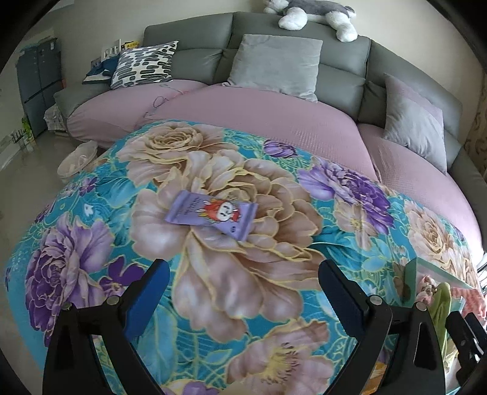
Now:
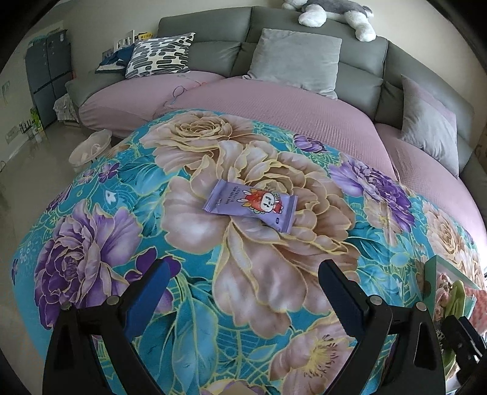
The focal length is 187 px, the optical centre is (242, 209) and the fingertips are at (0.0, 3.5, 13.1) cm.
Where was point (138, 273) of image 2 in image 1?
[109, 280]
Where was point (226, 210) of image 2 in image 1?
[185, 220]
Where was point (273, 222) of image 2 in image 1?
[228, 231]
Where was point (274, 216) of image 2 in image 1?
[230, 225]
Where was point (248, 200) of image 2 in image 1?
[206, 209]
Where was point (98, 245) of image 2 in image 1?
[77, 254]
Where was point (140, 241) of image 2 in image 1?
[112, 250]
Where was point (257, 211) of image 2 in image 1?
[212, 220]
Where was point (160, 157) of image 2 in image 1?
[132, 171]
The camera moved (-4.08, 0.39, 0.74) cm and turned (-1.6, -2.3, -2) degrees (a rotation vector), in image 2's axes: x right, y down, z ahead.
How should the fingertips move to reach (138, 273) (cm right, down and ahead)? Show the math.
In image 1: (109, 280)
Lens distortion: too large to triangulate
Estimated depth ~ 16.8 cm
Right of the camera ~ -11.0 cm
Down from the camera ~ 6.9 cm
From the fingertips = (right, down, depth) - fingertips = (-11.0, 6.9, 16.8) - (0.0, 3.5, 13.1) = (-11.0, 3.4, 3.7) cm
Between the fingers? no
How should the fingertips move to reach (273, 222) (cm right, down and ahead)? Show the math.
In image 1: (228, 231)
Lens distortion: small
Corrected for the turn = (228, 231) rotated by (1.6, 2.3, 2) degrees = (235, 225)
Parallax in x = 235 - 273 = -38 px
Pixels from centre = 235 - 242 = -7 px
Depth = (focal length * move right - pixels from centre * move ahead) / parallax = (187 * (-4.08) - (-7) * 0.74) / (-38) = (-762.96 - (-5.18)) / (-38) = -757.78 / (-38) = 19.9 cm
Right of the camera = (x - centre x) * depth / focal length = (273 - 242) * 19.9 / 187 = 3.3 cm
Down from the camera = (y - centre y) * depth / focal length = (222 - 209) * 19.9 / 187 = 1.4 cm
From the fingertips = (right, down, depth) - fingertips = (3.3, 1.4, 19.9) - (0.0, 3.5, 13.1) = (3.3, -2.1, 6.8) cm
Between the fingers? no
